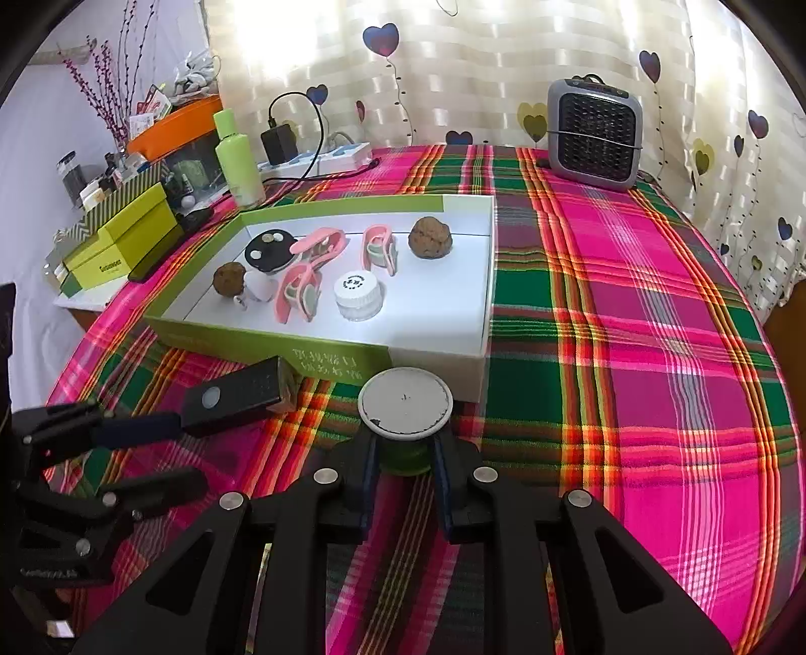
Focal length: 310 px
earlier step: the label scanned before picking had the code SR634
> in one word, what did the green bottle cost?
unknown
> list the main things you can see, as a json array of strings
["robot gripper", "jar with a pale lid", "shallow white and green box", "pink clips", "walnut-like balls", "small white ribbed cap", "green bottle", "power strip", "small grey heater-like device", "plaid tablecloth", "curtain with hearts"]
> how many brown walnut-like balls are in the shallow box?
two
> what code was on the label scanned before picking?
the code on the label was SR634.
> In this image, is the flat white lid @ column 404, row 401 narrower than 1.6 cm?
No.
